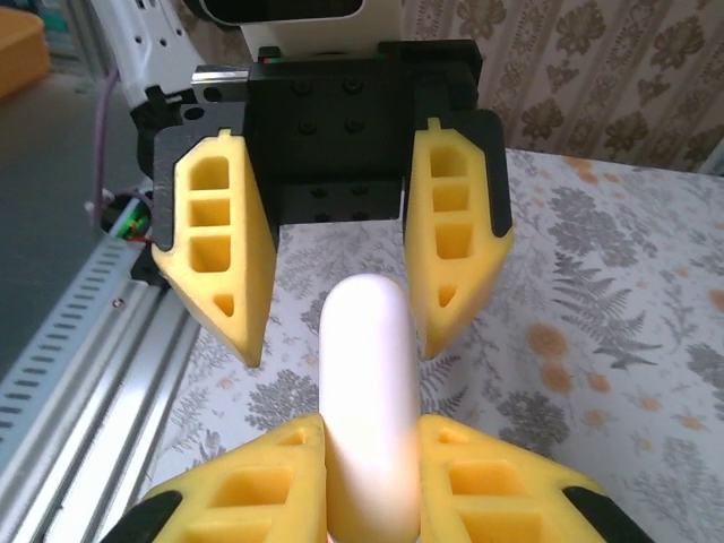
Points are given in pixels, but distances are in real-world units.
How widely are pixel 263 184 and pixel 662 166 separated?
2.735ft

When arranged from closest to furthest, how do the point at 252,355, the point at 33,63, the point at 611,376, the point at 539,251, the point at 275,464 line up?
the point at 275,464, the point at 252,355, the point at 611,376, the point at 539,251, the point at 33,63

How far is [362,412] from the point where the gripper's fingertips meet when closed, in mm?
13

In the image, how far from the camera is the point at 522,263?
1.624ft

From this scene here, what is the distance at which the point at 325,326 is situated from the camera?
0.313ft

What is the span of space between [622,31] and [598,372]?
49.9cm

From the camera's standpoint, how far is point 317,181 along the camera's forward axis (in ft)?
0.545

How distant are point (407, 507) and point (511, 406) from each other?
0.320 m

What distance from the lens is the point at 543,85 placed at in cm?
67.3

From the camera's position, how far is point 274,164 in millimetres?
161

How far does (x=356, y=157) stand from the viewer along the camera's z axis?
0.161m

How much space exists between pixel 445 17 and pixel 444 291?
24.49 inches

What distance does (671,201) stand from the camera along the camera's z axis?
61.8 cm

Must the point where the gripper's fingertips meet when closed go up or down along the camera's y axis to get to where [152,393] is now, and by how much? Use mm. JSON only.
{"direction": "down", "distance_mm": 60}

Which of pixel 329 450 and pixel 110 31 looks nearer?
pixel 329 450

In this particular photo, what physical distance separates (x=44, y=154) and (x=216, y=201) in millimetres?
561

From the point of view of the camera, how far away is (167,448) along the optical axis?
0.317 meters

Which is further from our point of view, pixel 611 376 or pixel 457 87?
pixel 611 376

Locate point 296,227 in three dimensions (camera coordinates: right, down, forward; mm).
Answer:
(-76, -48, 495)

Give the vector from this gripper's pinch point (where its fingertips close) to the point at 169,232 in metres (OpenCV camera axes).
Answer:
(-0.055, -0.046, 0.027)

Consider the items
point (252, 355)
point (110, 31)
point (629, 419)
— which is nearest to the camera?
point (252, 355)

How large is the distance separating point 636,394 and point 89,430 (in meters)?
0.449

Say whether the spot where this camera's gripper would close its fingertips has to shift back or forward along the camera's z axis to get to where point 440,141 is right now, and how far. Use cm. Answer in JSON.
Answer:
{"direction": "forward", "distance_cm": 3.5}

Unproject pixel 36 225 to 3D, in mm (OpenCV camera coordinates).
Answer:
(-342, -47, 454)

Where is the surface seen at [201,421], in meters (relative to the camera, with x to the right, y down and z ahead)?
(-0.124, 0.114, 0.333)

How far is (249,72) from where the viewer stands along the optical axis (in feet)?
0.463

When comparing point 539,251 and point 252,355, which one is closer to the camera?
point 252,355
